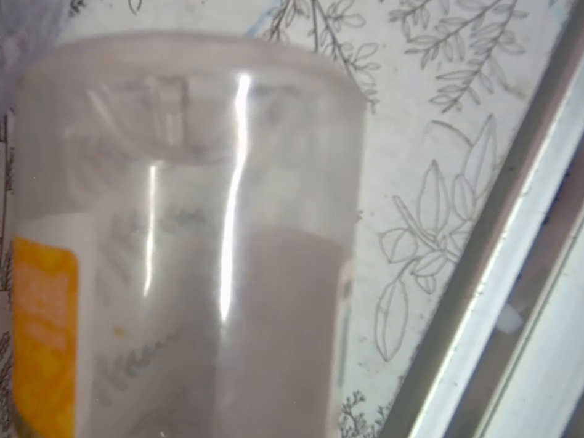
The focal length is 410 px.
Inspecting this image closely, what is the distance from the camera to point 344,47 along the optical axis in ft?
0.369

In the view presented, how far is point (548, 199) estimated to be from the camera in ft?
0.438

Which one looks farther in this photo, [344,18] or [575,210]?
[575,210]

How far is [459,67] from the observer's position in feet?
0.400

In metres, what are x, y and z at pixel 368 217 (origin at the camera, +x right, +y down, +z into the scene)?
(0.018, 0.000, 0.119)

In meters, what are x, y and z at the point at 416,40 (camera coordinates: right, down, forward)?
(0.029, -0.041, 0.118)

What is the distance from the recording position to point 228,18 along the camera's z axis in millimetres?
103

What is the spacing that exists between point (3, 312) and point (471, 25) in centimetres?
13.7

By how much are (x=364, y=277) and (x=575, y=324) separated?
59mm

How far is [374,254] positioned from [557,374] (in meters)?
0.061

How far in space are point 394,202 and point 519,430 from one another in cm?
7.0

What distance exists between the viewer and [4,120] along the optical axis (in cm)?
8.8

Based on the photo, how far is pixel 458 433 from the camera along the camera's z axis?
13.3 cm

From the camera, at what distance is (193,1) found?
0.328ft

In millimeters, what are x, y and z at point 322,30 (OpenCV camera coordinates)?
(6, -44, 110)

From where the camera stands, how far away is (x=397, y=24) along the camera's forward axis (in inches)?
4.56

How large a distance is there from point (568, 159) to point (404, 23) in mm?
55

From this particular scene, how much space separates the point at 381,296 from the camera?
0.400ft

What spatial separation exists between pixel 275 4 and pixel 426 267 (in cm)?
7.5
